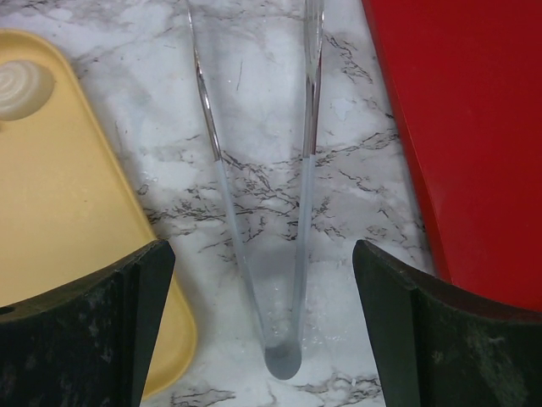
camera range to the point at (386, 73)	0.212 metres
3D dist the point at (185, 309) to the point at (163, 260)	0.065 metres
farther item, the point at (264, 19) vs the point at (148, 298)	the point at (264, 19)
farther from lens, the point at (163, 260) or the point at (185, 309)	the point at (185, 309)
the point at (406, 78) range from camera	0.213 metres
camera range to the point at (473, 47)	0.222 metres
